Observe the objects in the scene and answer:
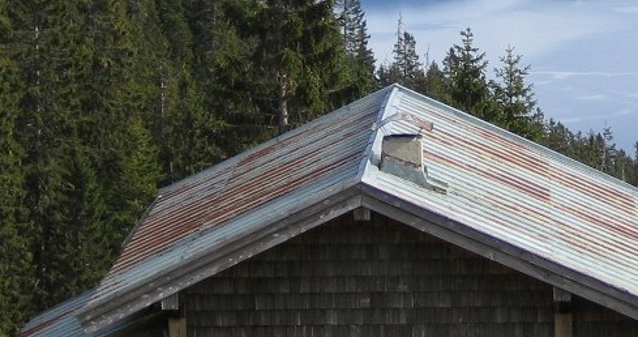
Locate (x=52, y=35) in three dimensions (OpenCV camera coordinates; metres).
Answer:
(-11.02, -5.54, 60.11)

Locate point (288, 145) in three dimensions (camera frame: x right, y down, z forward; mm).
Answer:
(-398, -309, 19105)

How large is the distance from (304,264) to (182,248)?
1774 mm

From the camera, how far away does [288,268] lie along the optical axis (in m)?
13.2

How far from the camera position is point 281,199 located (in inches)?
561

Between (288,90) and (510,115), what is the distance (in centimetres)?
1187

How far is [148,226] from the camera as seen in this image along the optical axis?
1826 centimetres

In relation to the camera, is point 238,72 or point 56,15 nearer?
point 238,72

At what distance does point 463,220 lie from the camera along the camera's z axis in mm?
12730

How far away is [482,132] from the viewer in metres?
18.1

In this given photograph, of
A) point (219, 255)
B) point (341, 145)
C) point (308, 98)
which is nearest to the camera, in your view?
point (219, 255)

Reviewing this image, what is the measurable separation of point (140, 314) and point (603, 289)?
434 cm

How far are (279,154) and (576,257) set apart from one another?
245 inches

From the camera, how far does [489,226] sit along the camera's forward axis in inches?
509

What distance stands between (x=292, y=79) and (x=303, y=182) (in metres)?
23.3

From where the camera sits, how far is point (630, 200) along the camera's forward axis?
674 inches

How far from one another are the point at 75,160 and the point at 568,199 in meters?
37.2

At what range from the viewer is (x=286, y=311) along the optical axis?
1329cm

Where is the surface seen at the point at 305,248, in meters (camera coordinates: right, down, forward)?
(-0.12, 0.75, 13.19)

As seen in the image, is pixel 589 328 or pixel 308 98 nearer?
pixel 589 328

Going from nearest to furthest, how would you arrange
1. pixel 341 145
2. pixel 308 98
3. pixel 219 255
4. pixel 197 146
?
pixel 219 255 < pixel 341 145 < pixel 308 98 < pixel 197 146

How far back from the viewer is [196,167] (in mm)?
48134
